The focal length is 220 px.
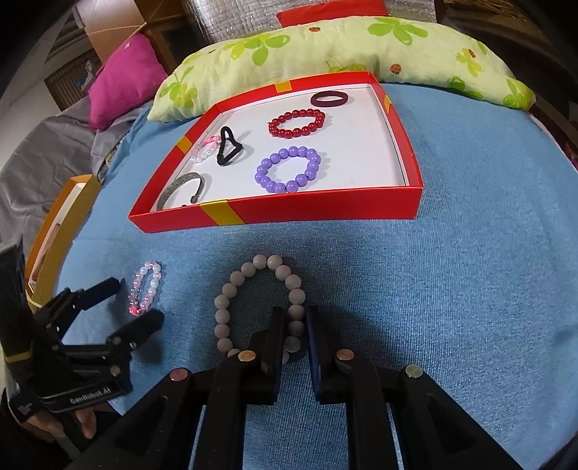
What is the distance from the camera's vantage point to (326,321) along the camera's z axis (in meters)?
0.118

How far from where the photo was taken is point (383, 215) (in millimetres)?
135

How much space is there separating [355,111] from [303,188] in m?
0.141

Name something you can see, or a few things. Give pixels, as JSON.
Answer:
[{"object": "pale grey matte bead bracelet", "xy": [253, 300]}]

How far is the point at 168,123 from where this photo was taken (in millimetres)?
426

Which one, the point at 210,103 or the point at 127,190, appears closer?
the point at 127,190

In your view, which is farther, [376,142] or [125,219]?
[125,219]

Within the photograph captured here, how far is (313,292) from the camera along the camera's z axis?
128 mm

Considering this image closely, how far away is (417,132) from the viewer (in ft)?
0.590

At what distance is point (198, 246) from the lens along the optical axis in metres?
0.173

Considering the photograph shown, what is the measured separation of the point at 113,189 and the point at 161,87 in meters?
0.274

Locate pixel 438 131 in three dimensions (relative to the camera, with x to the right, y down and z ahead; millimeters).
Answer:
(158, -135, 175)

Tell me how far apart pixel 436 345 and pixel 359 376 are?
63 mm

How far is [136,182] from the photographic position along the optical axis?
1.006ft

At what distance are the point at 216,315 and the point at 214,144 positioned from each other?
0.758ft

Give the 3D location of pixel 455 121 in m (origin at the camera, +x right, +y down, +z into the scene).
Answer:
(0.200, -0.164, 0.180)

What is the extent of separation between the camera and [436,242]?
0.121 m

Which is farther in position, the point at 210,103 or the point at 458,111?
the point at 210,103
